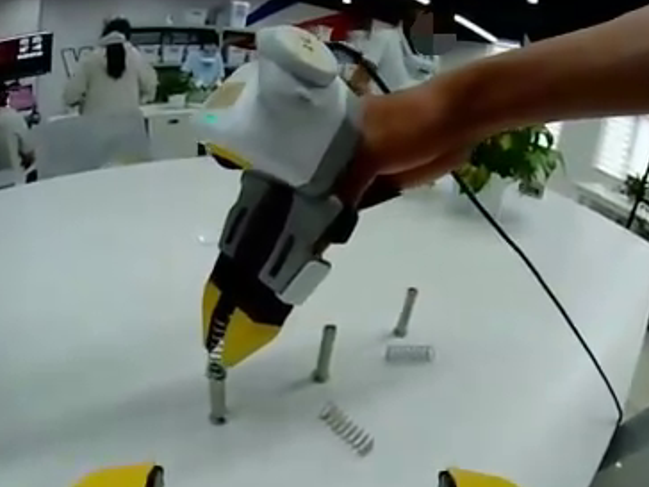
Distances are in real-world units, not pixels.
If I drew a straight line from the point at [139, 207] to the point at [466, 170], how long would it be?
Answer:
The Euclidean distance from the point at [139, 207] to the point at [466, 170] measures 72.6 cm.
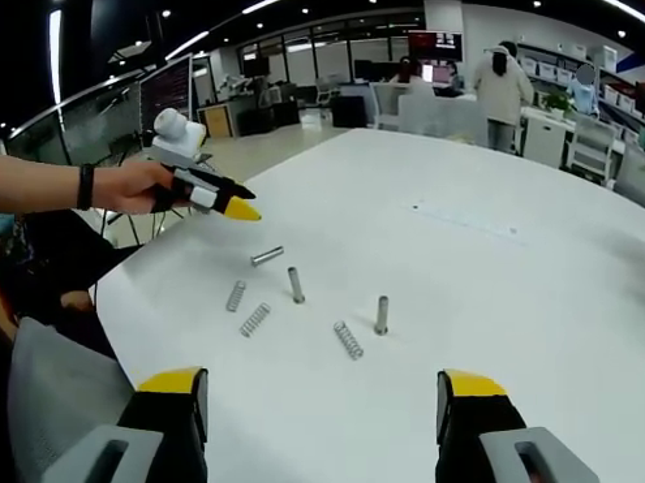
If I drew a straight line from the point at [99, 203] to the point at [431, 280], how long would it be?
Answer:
The Euclidean distance from the point at [99, 203] to the point at [431, 280] measures 48.5 cm.
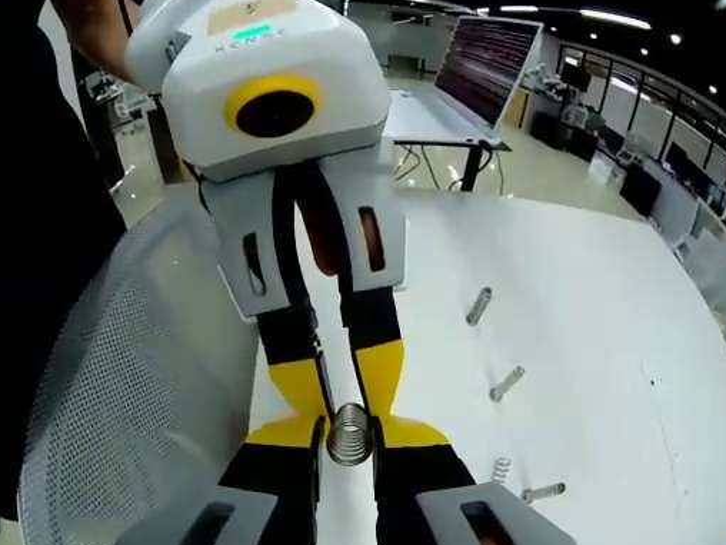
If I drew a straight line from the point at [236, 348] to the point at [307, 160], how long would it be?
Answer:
The Euclidean distance from the point at [236, 348] to the point at [307, 160] measures 27.3 cm.
